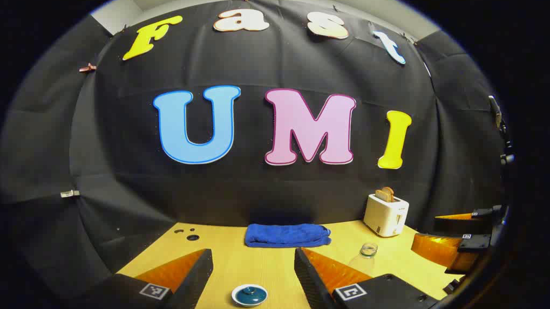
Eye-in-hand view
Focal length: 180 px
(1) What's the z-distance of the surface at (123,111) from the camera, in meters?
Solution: 0.506 m
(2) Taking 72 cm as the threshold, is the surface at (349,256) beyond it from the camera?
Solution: no
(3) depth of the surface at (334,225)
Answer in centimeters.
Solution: 72.3 cm
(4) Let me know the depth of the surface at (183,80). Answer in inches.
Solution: 21.4 in
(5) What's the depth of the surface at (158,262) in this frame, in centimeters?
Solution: 35.5 cm
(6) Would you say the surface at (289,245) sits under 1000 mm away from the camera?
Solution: yes
